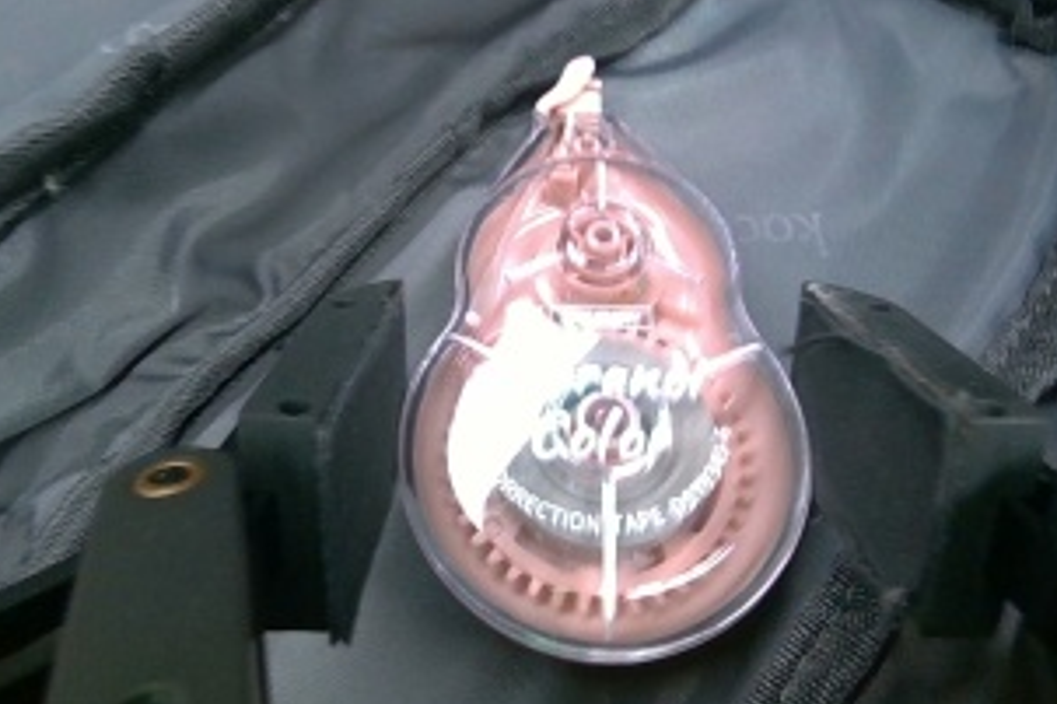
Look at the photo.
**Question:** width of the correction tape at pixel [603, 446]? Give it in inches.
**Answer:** It's about 1.7 inches across.

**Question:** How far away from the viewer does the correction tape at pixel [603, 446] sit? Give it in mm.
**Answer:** It's 78 millimeters away.

